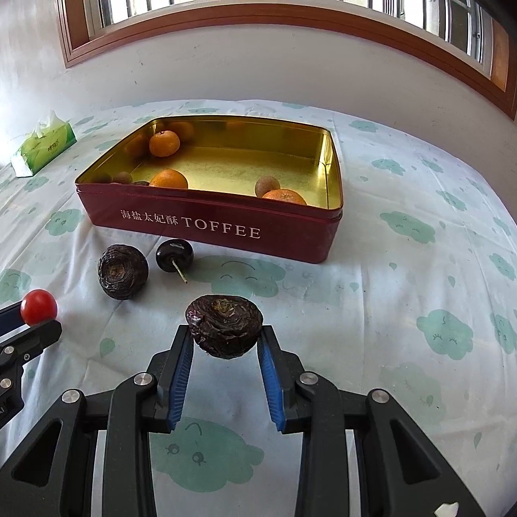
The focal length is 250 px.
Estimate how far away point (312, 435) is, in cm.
5.3
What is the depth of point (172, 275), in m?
0.18
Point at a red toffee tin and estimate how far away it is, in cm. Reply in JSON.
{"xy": [226, 227], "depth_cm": 17.8}
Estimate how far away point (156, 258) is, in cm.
17.4
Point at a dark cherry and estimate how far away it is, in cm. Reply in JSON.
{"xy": [174, 255], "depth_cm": 16.9}
